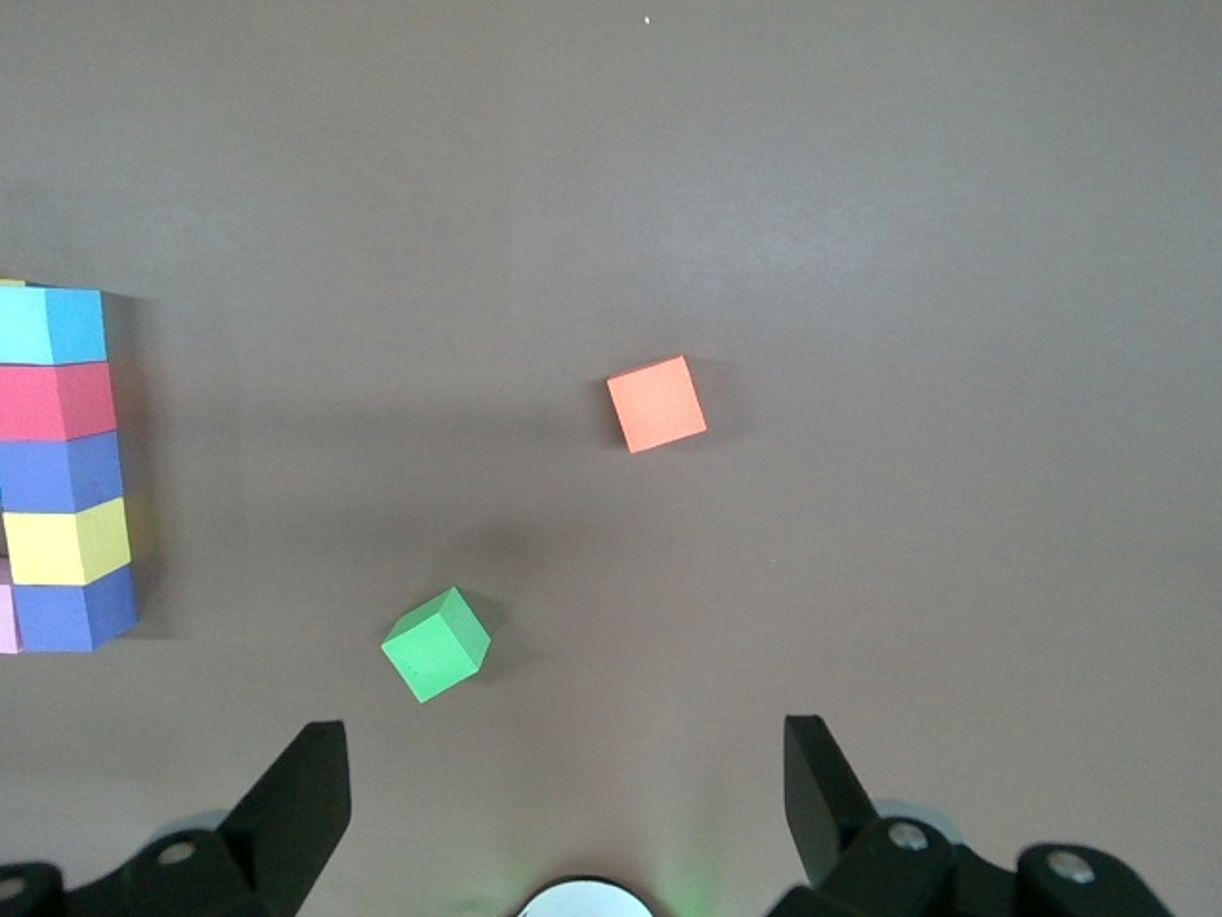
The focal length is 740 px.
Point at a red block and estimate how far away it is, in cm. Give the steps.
Position in the image: (48, 402)
Edges: (55, 365), (58, 440)
Apparent span = √((58 − 55)² + (440 − 365)²) = 75 px
Real span ≈ 5.9 cm
Distance from the camera = focal length × real span ÷ apparent span = 740 × 5.9 ÷ 75 = 58.2 cm
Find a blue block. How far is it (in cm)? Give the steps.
Position in the image: (73, 476)
Edges: (56, 443), (63, 513)
Apparent span = √((63 − 56)² + (513 − 443)²) = 70 px
Real span ≈ 5.8 cm
Distance from the camera = focal length × real span ÷ apparent span = 740 × 5.8 ÷ 70 = 61.3 cm
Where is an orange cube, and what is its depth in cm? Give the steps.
Position in the image: (655, 400)
Edges: (619, 416), (696, 391)
Apparent span = √((696 − 619)² + (416 − 391)²) = 81 px
Real span ≈ 6.2 cm
Distance from the camera = focal length × real span ÷ apparent span = 740 × 6.2 ÷ 81 = 56.6 cm
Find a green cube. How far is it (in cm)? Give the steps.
Position in the image: (440, 640)
Edges: (399, 671), (477, 619)
Apparent span = √((477 − 399)² + (671 − 619)²) = 94 px
Real span ≈ 7.8 cm
Distance from the camera = focal length × real span ÷ apparent span = 740 × 7.8 ÷ 94 = 61.4 cm
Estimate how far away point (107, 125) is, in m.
0.593
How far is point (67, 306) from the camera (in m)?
0.586
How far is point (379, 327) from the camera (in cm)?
62.1
